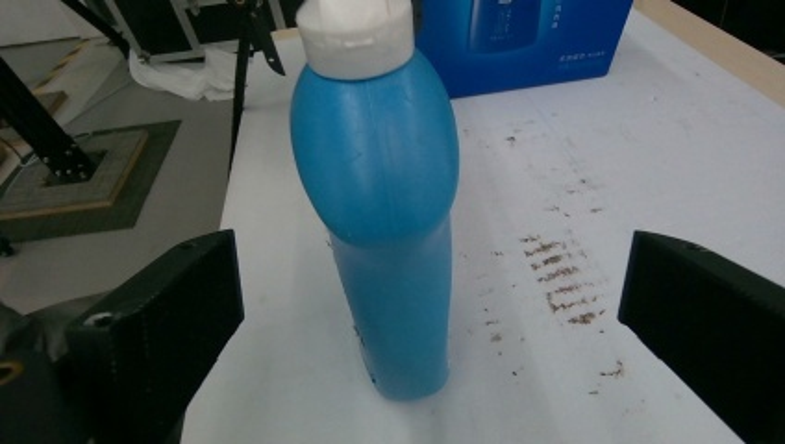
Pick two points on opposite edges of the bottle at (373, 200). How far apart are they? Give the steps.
Real size ≈ 4.1 cm
Edge pixels: (311, 200), (452, 200)
Size in pixels = 452 - 311 = 141 px
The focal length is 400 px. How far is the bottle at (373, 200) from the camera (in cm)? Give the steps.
Depth = focal length · real size / size in pixels = 400 · 4.1 / 141 = 11.6 cm
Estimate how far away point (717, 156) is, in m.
0.33
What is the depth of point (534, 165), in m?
0.34
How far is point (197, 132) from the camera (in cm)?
158.9
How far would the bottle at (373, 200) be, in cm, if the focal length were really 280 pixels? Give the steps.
Depth = focal length · real size / size in pixels = 280 · 4.1 / 141 = 8.1 cm
